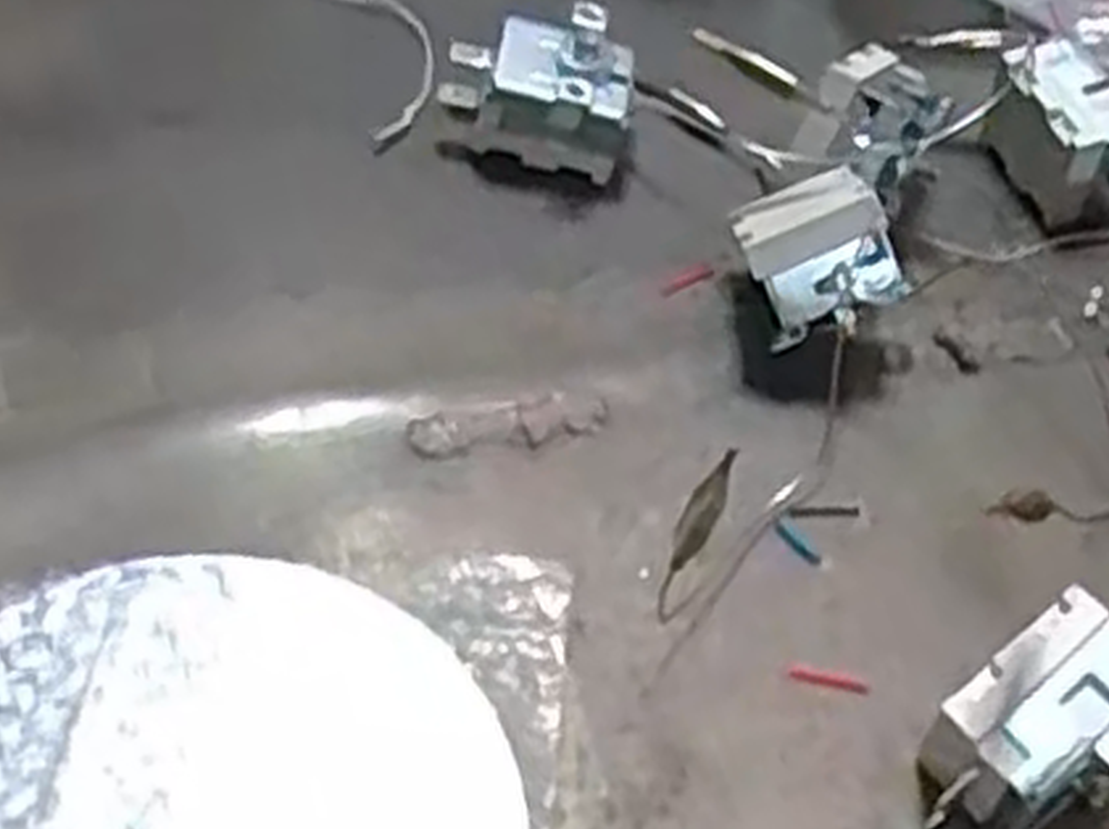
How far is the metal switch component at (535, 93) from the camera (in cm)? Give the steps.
Endpoints: (435, 95), (633, 93)
Physical size ≈ 4.9 cm
Size in pixels = √((633 − 435)² + (95 − 93)²) = 198 px
Focal length ≈ 1550 px
Depth = focal length × physical size / size in pixels = 1550 × 4.9 / 198 = 38.4 cm
